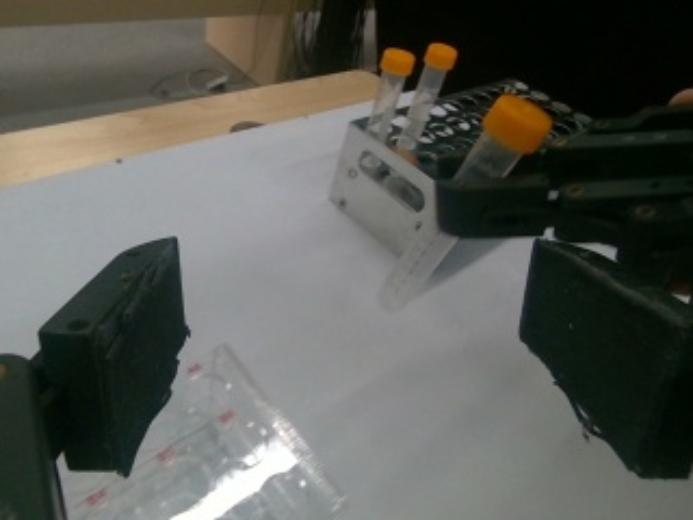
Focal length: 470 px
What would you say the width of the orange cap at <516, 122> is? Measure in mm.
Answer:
around 21 mm
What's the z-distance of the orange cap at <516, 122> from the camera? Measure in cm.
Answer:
around 15.7 cm
